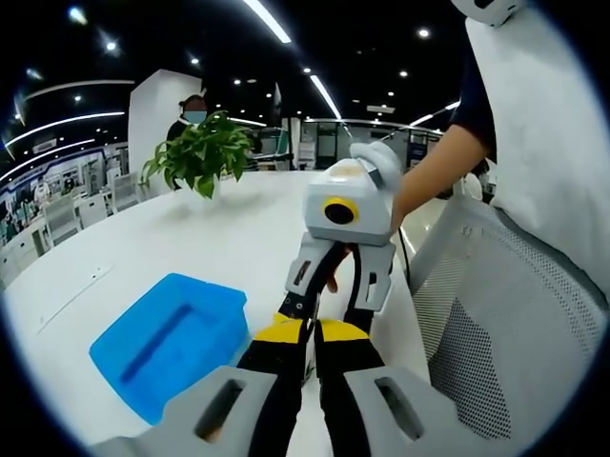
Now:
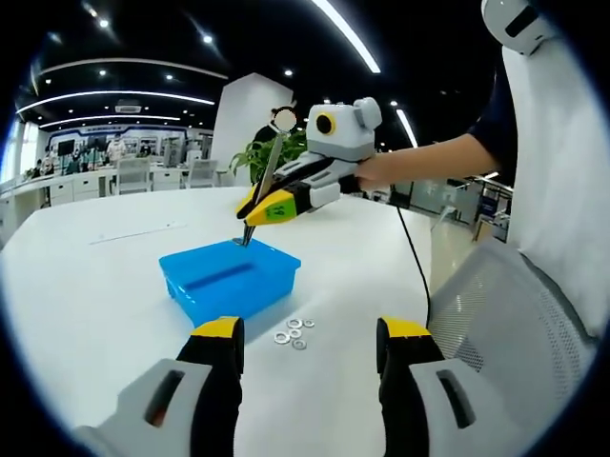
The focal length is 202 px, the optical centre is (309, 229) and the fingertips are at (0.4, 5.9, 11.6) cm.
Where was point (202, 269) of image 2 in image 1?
[137, 340]
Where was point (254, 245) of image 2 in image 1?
[183, 282]
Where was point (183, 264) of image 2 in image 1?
[115, 342]
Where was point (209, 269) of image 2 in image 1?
[145, 334]
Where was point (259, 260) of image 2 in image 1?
[197, 301]
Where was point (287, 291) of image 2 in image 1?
[243, 338]
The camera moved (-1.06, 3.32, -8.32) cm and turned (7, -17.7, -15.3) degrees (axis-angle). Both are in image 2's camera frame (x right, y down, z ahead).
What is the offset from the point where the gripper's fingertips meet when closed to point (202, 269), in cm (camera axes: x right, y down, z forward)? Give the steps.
Match in image 1: (137, 340)
Lens distortion: too large to triangulate
Depth by eye ≈ 26.7 cm
Right of the camera ≈ -15.9 cm
Down from the camera ≈ 6.0 cm
From the fingertips = (right, down, depth) − fingertips = (-15.9, 6.0, 26.7) − (0.4, 5.9, 11.6) = (-16.3, 0.1, 15.1) cm
Between the fingers? no
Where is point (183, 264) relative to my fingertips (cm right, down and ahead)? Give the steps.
Match in image 1: (115, 342)
Lens distortion: too large to triangulate
Depth by eye ≈ 23.9 cm
Right of the camera ≈ -17.5 cm
Down from the camera ≈ 4.8 cm
From the fingertips = (right, down, depth) − fingertips = (-17.5, 4.8, 23.9) − (0.4, 5.9, 11.6) = (-17.9, -1.1, 12.3) cm
Between the fingers? no
